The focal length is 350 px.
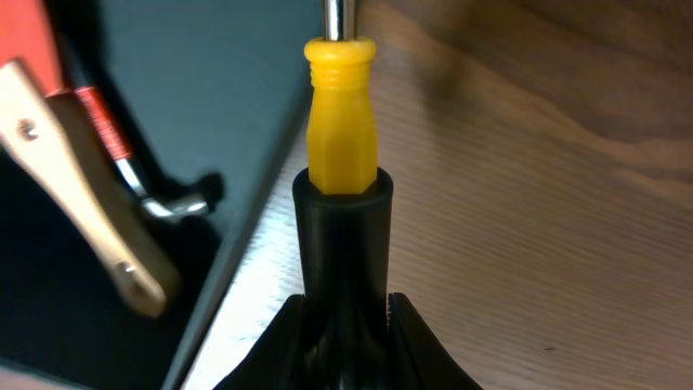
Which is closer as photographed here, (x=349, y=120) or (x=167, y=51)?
(x=349, y=120)

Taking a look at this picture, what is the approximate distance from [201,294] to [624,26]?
0.253m

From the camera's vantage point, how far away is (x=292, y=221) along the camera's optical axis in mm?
200

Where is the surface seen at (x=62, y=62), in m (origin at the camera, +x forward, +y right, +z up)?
(0.147, -0.119, 0.055)

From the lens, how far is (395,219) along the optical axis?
0.198 m

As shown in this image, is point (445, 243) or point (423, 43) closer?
point (423, 43)

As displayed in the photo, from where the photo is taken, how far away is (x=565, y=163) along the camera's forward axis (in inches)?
7.22

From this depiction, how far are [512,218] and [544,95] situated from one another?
67 mm

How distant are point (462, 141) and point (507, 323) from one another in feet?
0.425

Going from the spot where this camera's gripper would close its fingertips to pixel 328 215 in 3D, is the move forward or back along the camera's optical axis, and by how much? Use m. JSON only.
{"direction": "back", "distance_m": 0.031}

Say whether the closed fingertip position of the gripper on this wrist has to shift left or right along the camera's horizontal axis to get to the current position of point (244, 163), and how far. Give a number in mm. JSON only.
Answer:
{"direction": "left", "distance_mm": 52}

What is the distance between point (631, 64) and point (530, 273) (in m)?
0.122

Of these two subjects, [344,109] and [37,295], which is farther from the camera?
[37,295]

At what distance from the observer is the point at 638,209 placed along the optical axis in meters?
0.193

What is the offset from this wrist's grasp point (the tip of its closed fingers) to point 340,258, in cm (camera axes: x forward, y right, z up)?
(-2.9, 0.0, 2.3)

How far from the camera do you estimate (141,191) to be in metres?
0.179

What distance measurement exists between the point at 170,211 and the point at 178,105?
0.055m

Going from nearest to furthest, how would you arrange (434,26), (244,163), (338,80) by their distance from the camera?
(338,80), (434,26), (244,163)

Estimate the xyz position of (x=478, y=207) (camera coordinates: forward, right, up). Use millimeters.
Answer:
(195, 75, -8)

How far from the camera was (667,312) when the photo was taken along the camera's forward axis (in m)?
0.222

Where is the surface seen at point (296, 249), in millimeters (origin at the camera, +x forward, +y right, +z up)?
(207, -28, -33)

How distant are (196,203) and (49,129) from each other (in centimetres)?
6.8

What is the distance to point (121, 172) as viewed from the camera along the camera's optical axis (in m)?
0.173

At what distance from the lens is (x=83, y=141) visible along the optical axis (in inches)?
6.24

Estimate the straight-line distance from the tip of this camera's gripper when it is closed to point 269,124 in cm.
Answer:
11.2

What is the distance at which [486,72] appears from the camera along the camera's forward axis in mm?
166

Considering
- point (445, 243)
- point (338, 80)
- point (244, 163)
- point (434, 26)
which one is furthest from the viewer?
point (445, 243)
